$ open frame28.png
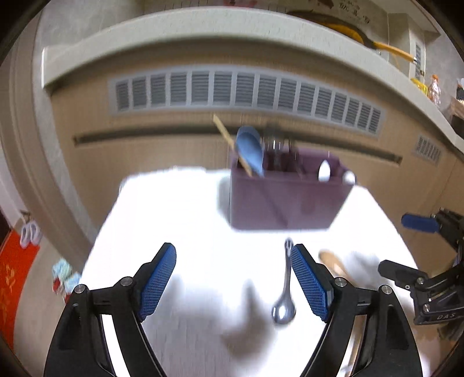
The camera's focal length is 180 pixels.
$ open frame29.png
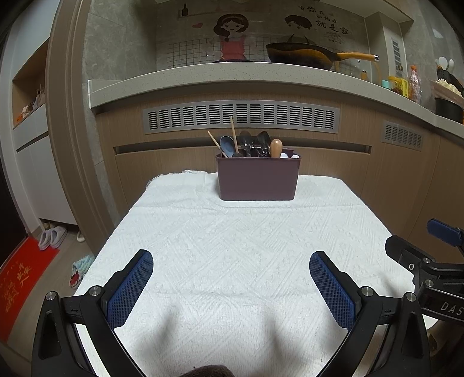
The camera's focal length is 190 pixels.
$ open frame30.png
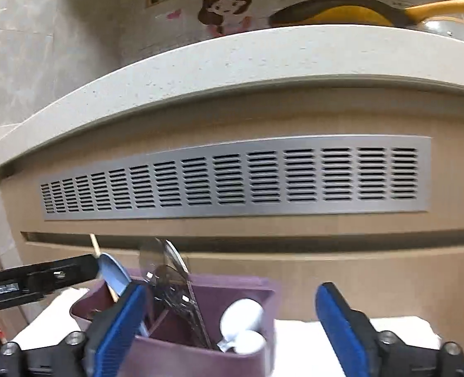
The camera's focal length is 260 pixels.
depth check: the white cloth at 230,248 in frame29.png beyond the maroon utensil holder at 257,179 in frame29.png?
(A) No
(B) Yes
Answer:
(A)
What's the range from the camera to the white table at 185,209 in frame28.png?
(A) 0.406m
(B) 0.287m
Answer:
(B)
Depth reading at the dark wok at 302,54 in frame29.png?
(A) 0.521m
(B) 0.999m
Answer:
(A)
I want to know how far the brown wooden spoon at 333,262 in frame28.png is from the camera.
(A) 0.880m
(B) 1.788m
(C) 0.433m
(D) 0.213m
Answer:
(D)
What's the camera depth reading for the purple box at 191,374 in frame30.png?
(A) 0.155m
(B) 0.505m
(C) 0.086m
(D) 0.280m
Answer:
(A)
